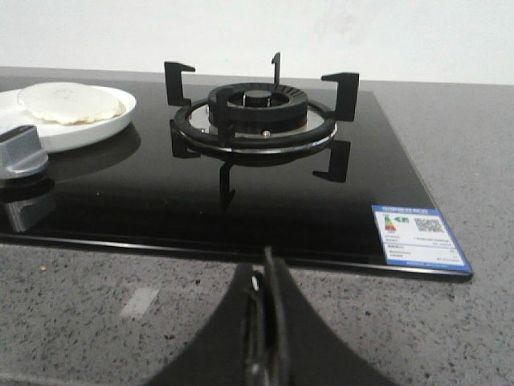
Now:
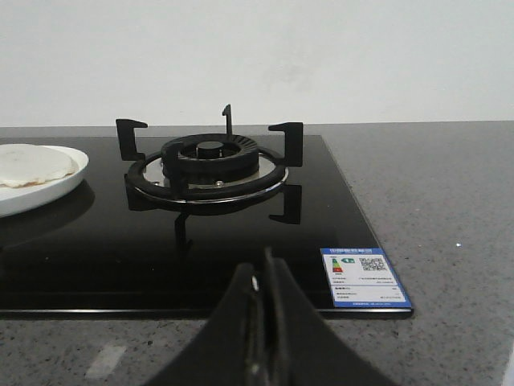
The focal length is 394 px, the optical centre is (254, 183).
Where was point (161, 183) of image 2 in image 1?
[207, 131]
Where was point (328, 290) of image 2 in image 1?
[381, 247]
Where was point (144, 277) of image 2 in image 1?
[192, 219]
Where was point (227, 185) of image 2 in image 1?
[274, 136]
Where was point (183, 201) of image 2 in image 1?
[229, 149]
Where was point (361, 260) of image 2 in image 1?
[415, 220]
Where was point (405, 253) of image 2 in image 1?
[463, 217]
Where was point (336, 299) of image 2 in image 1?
[388, 257]
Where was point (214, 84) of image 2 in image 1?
[263, 31]
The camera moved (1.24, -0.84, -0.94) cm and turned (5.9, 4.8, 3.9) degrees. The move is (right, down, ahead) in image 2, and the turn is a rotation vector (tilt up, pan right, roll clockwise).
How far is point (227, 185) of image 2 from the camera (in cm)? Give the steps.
Match in image 1: (274, 136)
Lens distortion: small
Without the rotation = (274, 136) rotated by (-5.9, -4.8, -3.9) degrees = (239, 177)
Parallax in x = 239 - 227 = 12 px
Pixels from centre = 239 - 254 = -15 px
Depth = (focal length × move right - pixels from centre × move ahead) / parallax = (394 × 1.24 - (-15) × (-0.94)) / 12 = (488.56 - 14.1) / 12 = 474.46 / 12 = 39.5 cm
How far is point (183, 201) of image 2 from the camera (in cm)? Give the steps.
Match in image 1: (229, 149)
Lens distortion: small
Without the rotation = (229, 149) rotated by (-5.9, -4.8, -3.9) degrees = (195, 192)
Parallax in x = 195 - 183 = 12 px
Pixels from centre = 195 - 254 = -59 px
Depth = (focal length × move right - pixels from centre × move ahead) / parallax = (394 × 1.24 - (-59) × (-0.94)) / 12 = (488.56 - 55.46) / 12 = 433.1 / 12 = 36.1 cm
